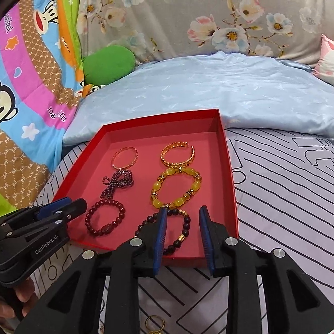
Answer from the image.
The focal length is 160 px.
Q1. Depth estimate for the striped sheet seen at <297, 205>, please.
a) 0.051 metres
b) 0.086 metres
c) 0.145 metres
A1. c)

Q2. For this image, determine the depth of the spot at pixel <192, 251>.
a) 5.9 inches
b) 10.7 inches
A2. a)

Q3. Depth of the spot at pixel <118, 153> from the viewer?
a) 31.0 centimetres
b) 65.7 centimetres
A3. a)

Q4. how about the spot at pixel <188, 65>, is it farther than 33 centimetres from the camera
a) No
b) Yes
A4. b)

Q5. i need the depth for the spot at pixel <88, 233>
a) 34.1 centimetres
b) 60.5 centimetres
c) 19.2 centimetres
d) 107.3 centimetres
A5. c)

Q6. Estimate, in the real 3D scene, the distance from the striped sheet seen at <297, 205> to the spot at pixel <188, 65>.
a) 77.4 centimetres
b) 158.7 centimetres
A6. a)

